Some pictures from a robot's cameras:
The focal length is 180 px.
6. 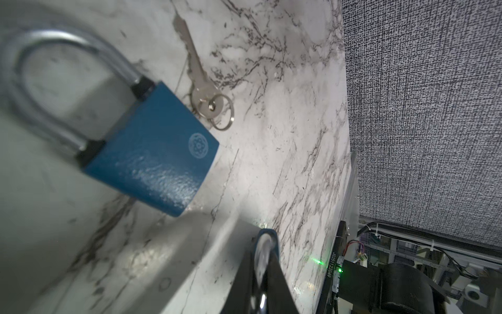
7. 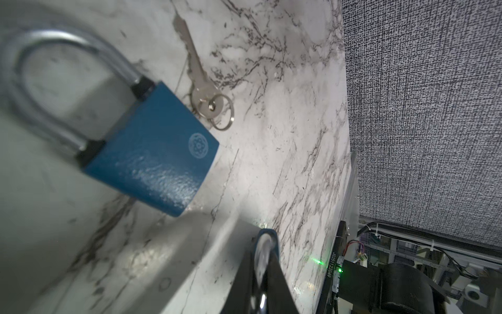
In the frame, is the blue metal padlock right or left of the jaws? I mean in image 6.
left
